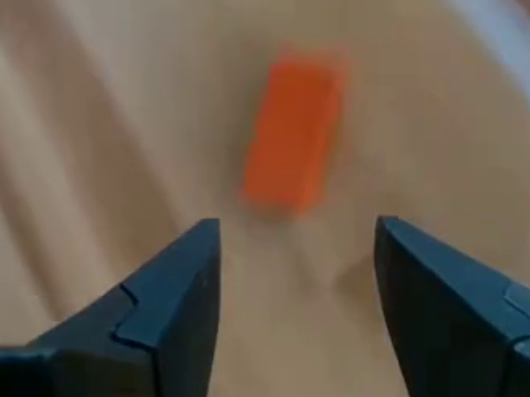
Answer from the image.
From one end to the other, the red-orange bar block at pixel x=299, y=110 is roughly 0.062 meters.
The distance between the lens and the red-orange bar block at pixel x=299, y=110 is 0.210 meters.
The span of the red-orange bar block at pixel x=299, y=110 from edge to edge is 0.031 meters.
